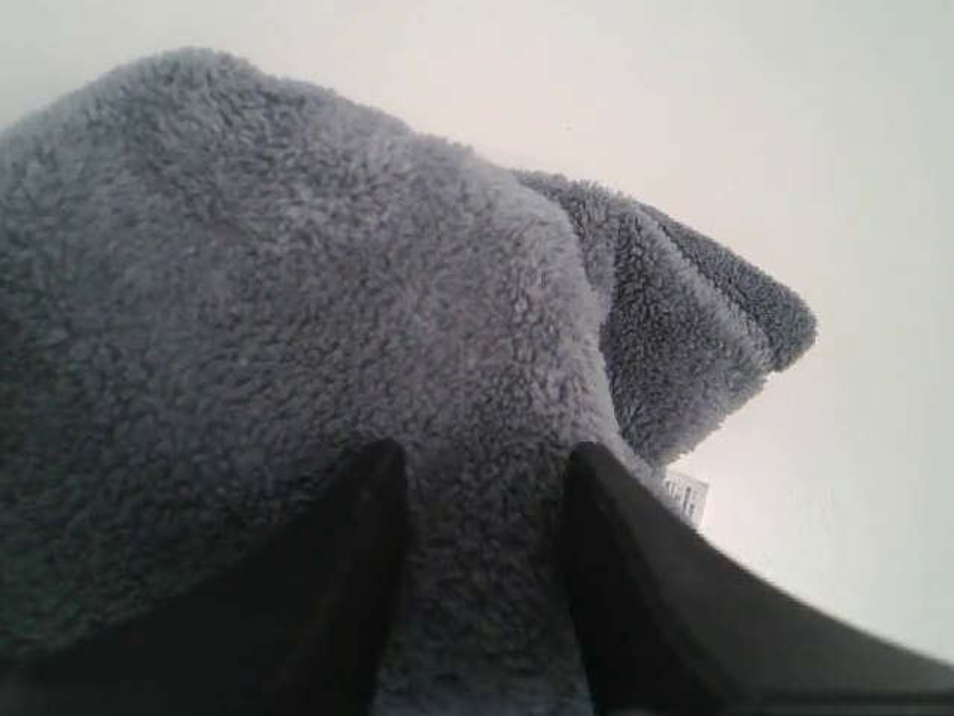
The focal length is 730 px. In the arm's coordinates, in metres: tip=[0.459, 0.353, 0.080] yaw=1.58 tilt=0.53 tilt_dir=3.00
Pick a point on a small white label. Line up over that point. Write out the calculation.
Small white label: pixel (686, 497)
Spot straight below the gripper: (484, 535)
Offset right in the picture ≈ 0.022 m
Offset up in the picture ≈ 0.008 m
Picture right, in the arm's axes = (cos(yaw), sin(yaw)) = (cos(1.58), sin(1.58)) = (-0.009, 1.000)
Picture up, in the arm's axes = (-sin(yaw), cos(yaw)) = (-1.000, -0.009)
Move = offset right × picture right + offset up × picture up = 0.022 × (-0.009, 1.000) + 0.008 × (-1.000, -0.009) = (-0.008, 0.022) m
New position = tip + move = (0.459, 0.353) + (-0.008, 0.022) = (0.451, 0.375) m
Distance to move = √((-0.008)² + 0.022²) = 0.023 m
Already lined up (within 0.02 m)? 0.023 ≥ 0.02, so no
